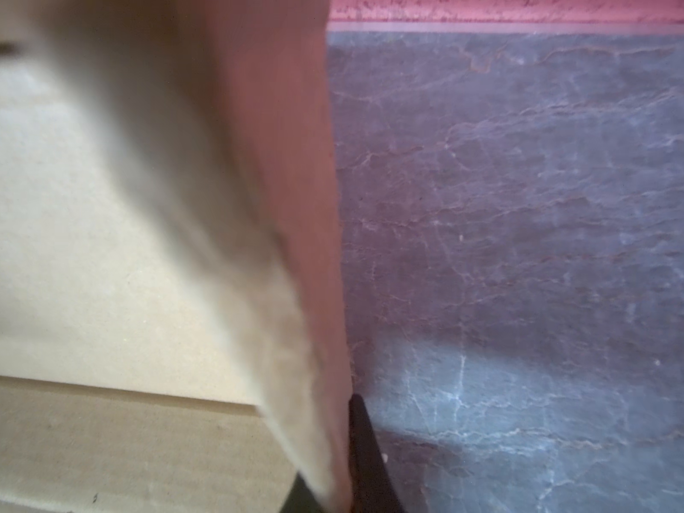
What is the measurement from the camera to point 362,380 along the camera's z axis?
0.174m

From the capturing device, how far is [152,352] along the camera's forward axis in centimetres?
13.1

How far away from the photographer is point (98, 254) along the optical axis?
0.100m

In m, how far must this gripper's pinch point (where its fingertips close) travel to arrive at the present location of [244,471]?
0.073

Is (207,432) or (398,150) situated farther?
(398,150)

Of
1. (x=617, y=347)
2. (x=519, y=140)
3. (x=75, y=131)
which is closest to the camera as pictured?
(x=75, y=131)

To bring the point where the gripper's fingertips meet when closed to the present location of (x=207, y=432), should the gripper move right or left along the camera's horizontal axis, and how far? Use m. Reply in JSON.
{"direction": "left", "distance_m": 0.064}

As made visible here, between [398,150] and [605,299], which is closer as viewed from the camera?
[605,299]

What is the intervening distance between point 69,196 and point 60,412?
0.129m

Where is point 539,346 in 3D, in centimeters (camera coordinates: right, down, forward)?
(10.9, 4.7, 16.3)

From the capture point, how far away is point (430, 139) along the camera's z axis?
0.663 ft

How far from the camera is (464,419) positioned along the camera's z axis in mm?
161

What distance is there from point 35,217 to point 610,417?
0.262 meters

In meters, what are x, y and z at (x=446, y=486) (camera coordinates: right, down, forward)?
(0.055, 0.113, 0.155)

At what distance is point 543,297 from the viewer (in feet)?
0.551

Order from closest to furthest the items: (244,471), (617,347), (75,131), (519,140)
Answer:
(75,131) → (244,471) → (617,347) → (519,140)

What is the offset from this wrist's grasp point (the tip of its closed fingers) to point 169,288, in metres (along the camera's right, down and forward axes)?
(-0.061, -0.037, 0.009)

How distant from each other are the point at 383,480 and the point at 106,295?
0.383 ft

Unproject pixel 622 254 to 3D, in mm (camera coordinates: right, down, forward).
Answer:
(159, -1, 166)

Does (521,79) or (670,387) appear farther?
(521,79)

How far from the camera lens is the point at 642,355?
154 mm

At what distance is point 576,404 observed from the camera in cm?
15.4

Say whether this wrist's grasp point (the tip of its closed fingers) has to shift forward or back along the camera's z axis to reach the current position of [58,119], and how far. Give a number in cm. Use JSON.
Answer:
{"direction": "back", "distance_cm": 2.4}

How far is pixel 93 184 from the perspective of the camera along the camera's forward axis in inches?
3.25

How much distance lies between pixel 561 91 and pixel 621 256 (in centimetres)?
10.8

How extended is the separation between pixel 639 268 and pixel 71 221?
264mm

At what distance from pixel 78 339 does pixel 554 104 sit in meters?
0.301
